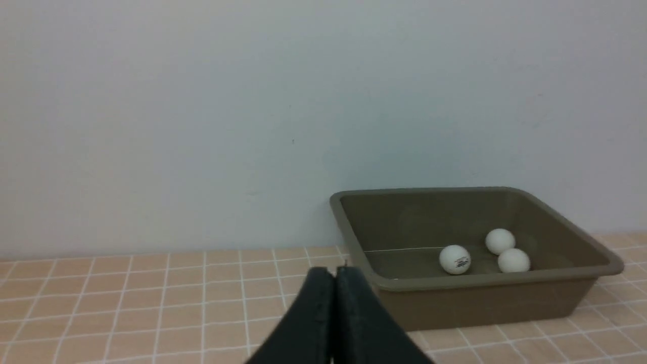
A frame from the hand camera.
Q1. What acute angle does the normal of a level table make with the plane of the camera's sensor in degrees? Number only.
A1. 23

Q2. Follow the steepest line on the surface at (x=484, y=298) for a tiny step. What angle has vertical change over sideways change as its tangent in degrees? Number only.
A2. 73

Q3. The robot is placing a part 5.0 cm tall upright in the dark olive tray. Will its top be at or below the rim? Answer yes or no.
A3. Yes.

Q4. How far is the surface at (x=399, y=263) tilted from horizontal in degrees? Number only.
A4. 1

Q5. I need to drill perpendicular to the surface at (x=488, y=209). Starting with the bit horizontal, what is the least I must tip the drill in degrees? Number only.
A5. 7

